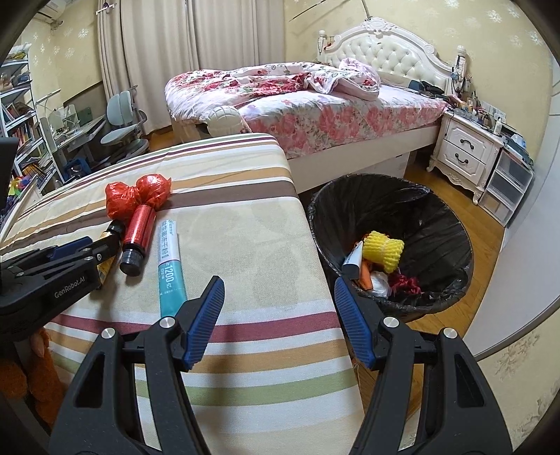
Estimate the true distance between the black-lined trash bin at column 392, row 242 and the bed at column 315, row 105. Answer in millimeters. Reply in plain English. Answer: The vector from the black-lined trash bin at column 392, row 242 to the bed at column 315, row 105 has a length of 548 millimetres.
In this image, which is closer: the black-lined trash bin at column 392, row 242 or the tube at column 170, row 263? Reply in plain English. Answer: Of the two, the black-lined trash bin at column 392, row 242 and the tube at column 170, row 263, the one nearest the camera is the tube.
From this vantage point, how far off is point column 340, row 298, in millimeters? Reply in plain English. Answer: In this image, the depth of point column 340, row 298 is roughly 106 millimetres.
